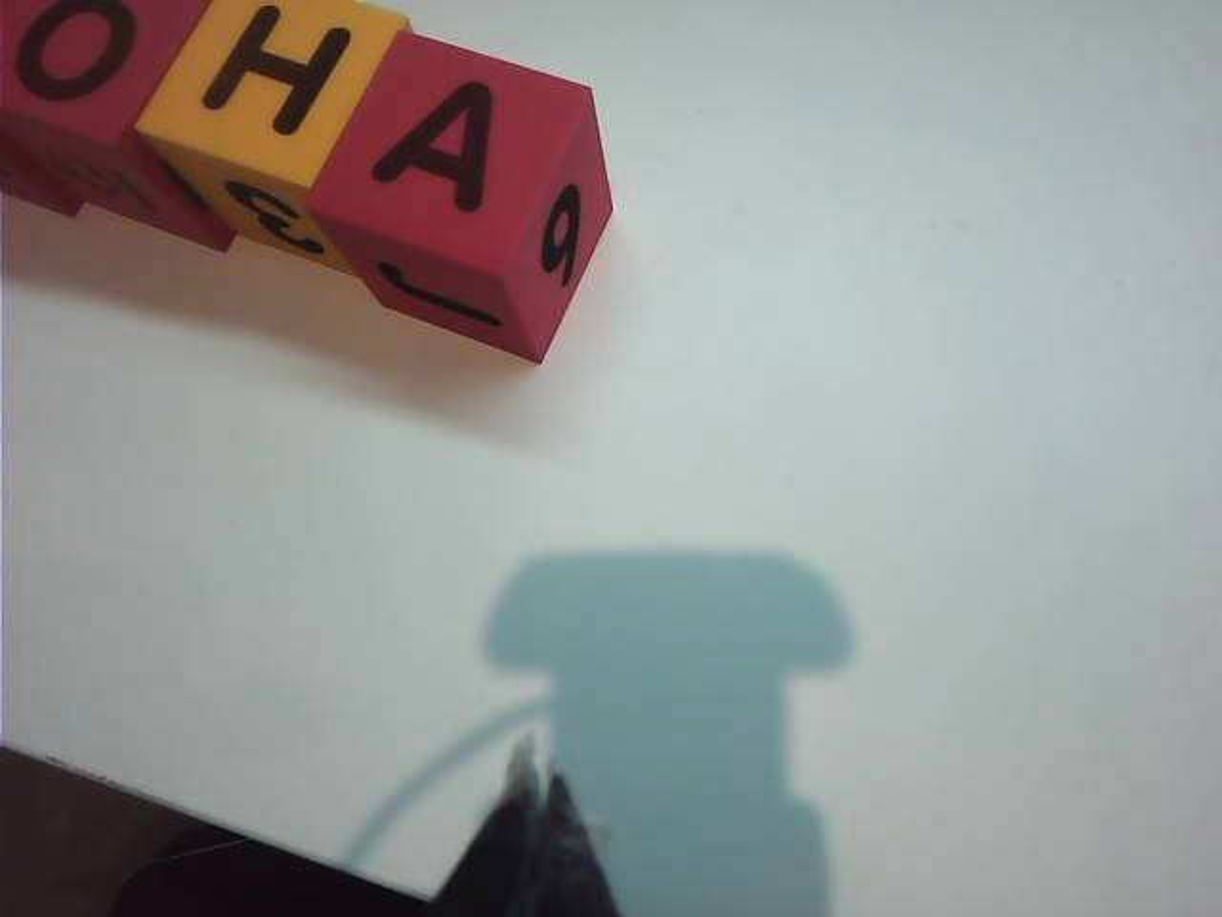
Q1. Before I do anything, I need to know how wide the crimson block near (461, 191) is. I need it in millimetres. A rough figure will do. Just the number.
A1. 68

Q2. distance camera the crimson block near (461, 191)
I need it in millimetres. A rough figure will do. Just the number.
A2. 192

